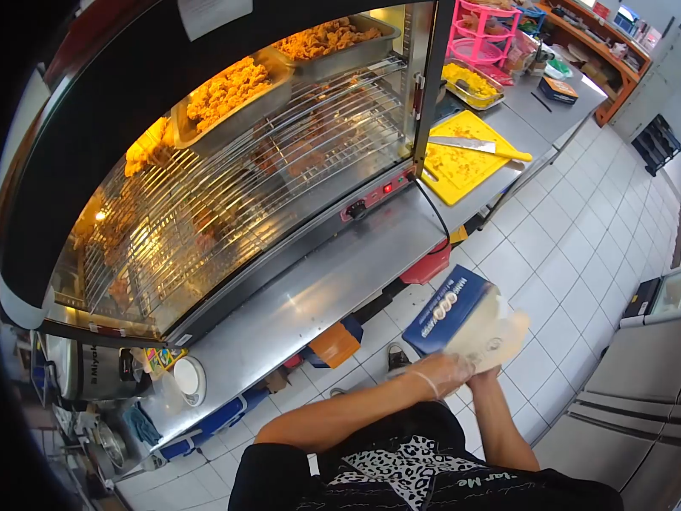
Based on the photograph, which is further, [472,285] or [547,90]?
[547,90]

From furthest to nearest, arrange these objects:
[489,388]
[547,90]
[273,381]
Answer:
[273,381] > [547,90] > [489,388]

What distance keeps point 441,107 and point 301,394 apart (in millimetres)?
1655

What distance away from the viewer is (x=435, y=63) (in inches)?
13.16

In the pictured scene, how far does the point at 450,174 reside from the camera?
2.245 feet

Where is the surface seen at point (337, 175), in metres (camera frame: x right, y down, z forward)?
(-0.013, -0.192, 0.611)

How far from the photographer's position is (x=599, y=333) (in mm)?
1036

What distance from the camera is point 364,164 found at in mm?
613

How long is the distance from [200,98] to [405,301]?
4.461 ft

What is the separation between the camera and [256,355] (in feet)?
2.14

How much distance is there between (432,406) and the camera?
0.48 meters

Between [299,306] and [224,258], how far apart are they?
22.8 centimetres

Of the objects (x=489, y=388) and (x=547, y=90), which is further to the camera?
(x=547, y=90)

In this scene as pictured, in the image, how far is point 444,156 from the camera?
27.70 inches

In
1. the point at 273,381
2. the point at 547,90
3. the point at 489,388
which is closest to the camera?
the point at 489,388

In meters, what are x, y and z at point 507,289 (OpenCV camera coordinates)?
(0.978, 0.210, 1.315)

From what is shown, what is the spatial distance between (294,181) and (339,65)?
1.000 ft

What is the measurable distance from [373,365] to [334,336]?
1.365ft

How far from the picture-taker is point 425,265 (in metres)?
1.15

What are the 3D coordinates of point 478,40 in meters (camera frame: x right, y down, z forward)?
(0.492, -0.876, 0.670)

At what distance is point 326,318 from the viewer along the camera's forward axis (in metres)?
0.64

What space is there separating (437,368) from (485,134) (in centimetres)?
74.9

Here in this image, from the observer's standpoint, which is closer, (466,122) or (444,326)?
(444,326)
